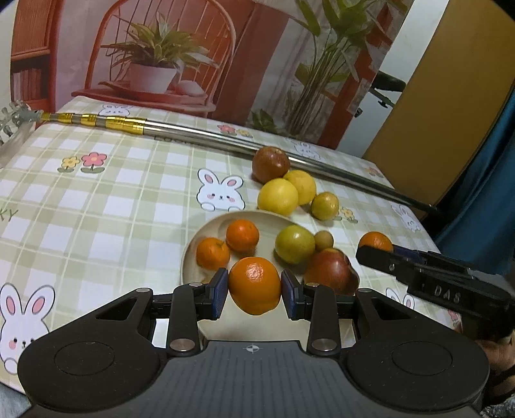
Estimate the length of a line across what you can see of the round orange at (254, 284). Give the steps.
Real span ~ 3.7 cm
Edge pixels: (251, 256), (258, 315)
Apparent span = sqrt((258 - 251)**2 + (315 - 256)**2) = 59 px
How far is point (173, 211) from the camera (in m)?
0.289
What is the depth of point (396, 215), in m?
0.511
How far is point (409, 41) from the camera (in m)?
0.807
